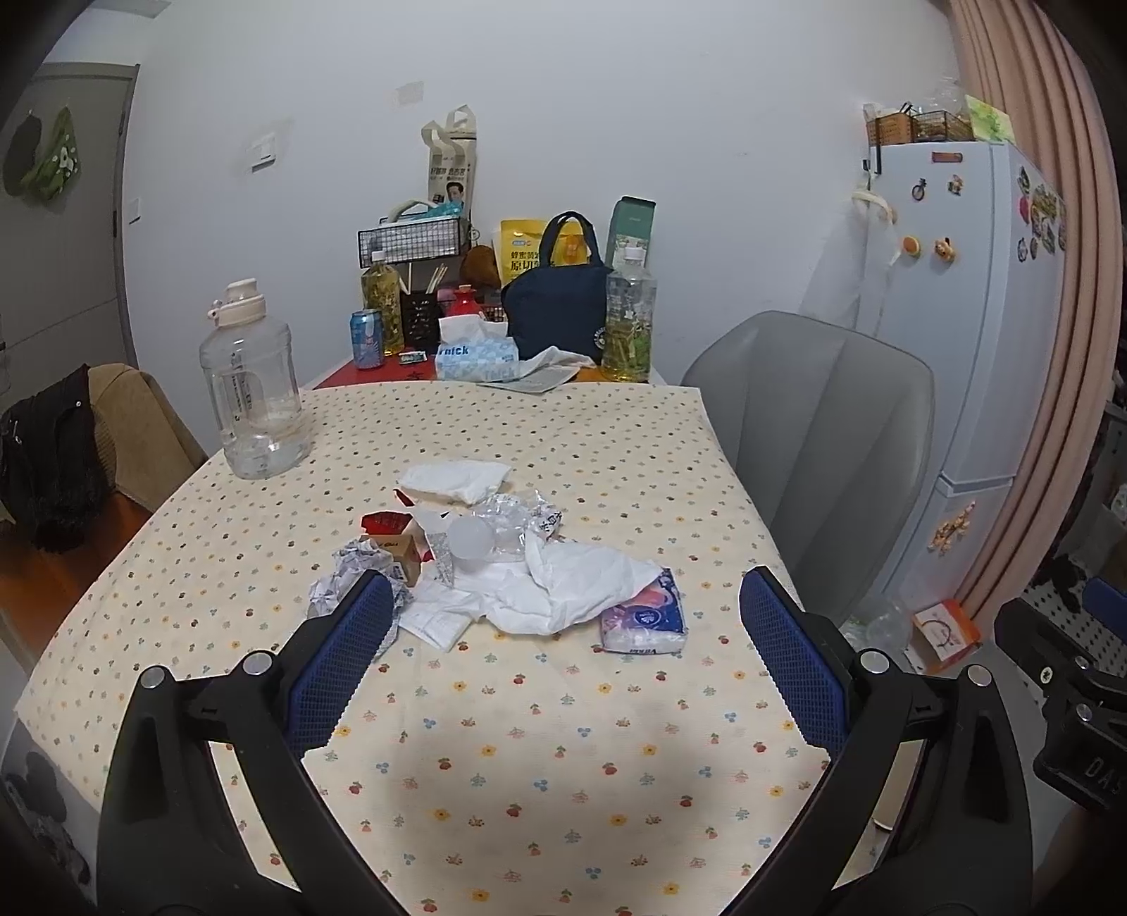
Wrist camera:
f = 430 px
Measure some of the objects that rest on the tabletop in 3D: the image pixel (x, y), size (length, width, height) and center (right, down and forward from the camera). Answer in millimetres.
blue pink tissue pack: [651, 622], [62, 57, 20], [54, 107, 282] mm

